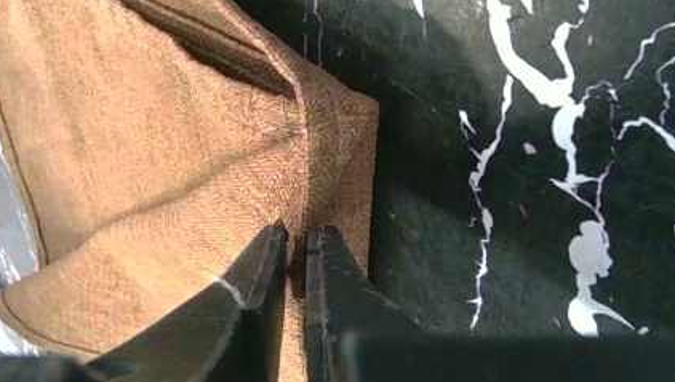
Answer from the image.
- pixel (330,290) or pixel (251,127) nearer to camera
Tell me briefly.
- Between pixel (330,290) and pixel (251,127), the one that comes first in depth is pixel (330,290).
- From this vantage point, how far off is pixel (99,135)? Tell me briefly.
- The distance between the lens and pixel (99,135) is 26.6 cm.
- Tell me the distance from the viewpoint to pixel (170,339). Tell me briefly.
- Pixel (170,339) is at a depth of 8.4 cm.
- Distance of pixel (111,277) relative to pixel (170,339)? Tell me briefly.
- The distance of pixel (170,339) from pixel (111,277) is about 22.6 cm.
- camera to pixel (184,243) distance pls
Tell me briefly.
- The distance from the camera to pixel (184,243) is 22.4 cm.
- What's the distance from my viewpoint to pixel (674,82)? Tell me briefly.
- The estimated depth of pixel (674,82) from the camera is 10.7 cm.
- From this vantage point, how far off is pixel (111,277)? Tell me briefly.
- Pixel (111,277) sits 29.6 cm from the camera.
